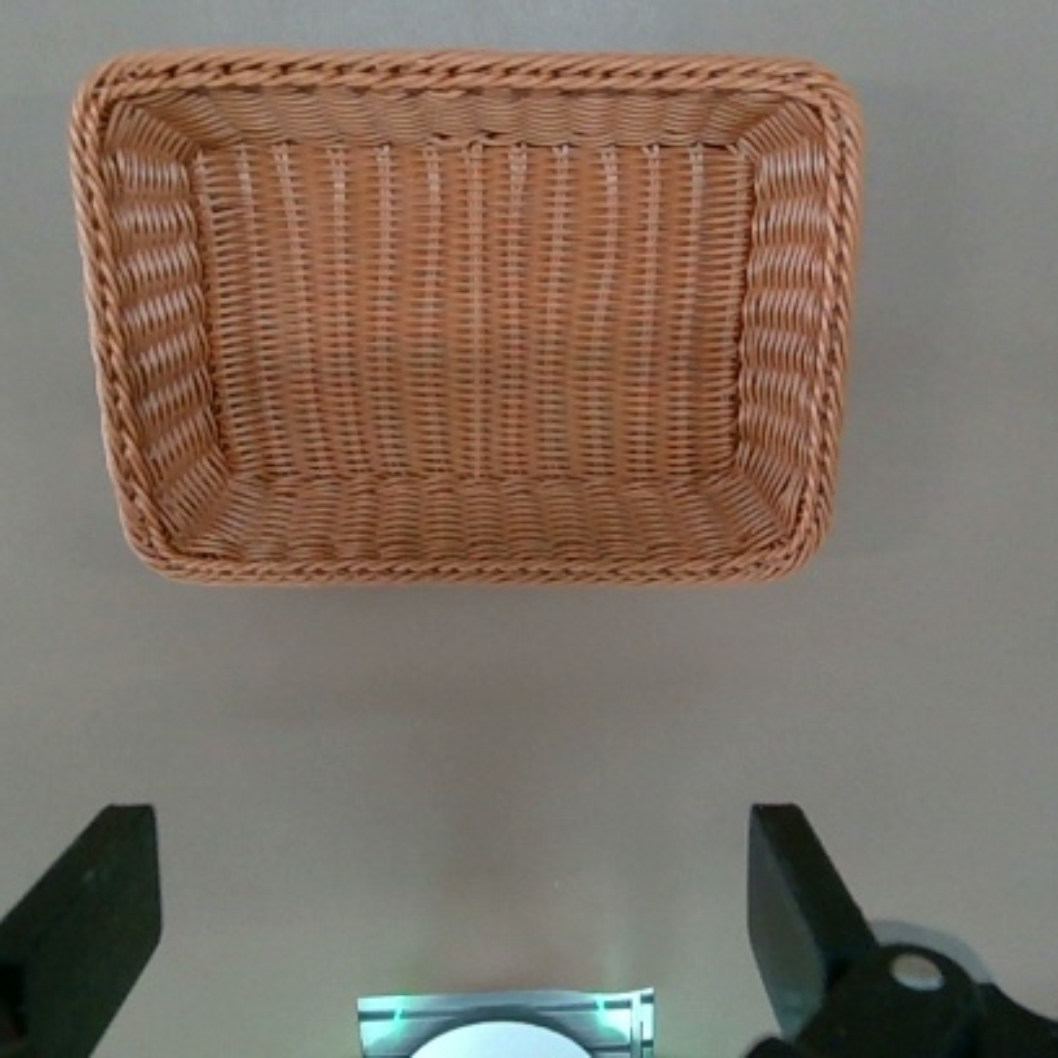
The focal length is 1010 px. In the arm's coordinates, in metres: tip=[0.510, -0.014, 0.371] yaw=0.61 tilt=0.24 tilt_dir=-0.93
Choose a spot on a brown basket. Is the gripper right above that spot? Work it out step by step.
Brown basket: pixel (468, 317)
Going straight down, the gripper lands at: (490, 333)
Offset right in the picture ~ -0.011 m
Offset up in the picture ~ 0.008 m
Picture right, in the arm's axes = (cos(yaw), sin(yaw)) = (cos(0.61), sin(0.61)) = (0.820, 0.573)
Picture up, in the arm's axes = (-sin(yaw), cos(yaw)) = (-0.573, 0.820)
Move = offset right * picture right + offset up * picture up = -0.011 * (0.820, 0.573) + 0.008 * (-0.573, 0.820) = (-0.014, 0.000) m
Goal = tip + move = (0.510, -0.014) + (-0.014, 0.000) = (0.496, -0.014) m
Distance to move = sqrt((-0.014)**2 + 0.000**2) = 0.014 m
Lined up (within 0.02 m)? 0.014 < 0.02, so yes
